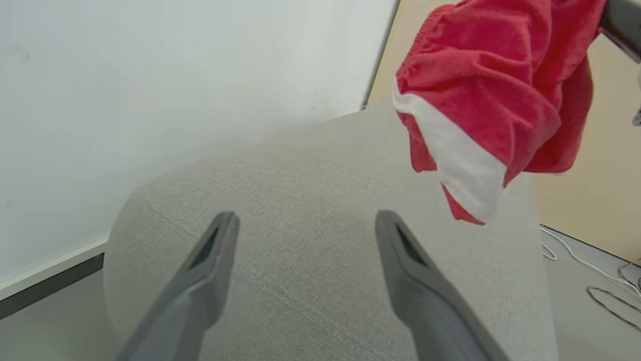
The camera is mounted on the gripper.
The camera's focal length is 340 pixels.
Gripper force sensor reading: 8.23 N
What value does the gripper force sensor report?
The gripper force sensor reports 8.23 N.
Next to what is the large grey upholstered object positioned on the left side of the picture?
It is positioned next to a white wall.
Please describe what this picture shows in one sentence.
Two dark gripper fingers point toward a rounded grey upholstered piece of furniture, while a red and white fabric item hangs at the upper right and cables lie on the floor.
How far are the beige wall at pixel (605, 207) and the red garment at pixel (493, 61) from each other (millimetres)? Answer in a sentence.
The segment joining the beige wall at pixel (605, 207) and the red garment at pixel (493, 61) has a length of 1506 mm.
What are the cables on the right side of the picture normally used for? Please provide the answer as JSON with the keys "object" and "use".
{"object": "cables", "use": "carrying electrical power or signals"}
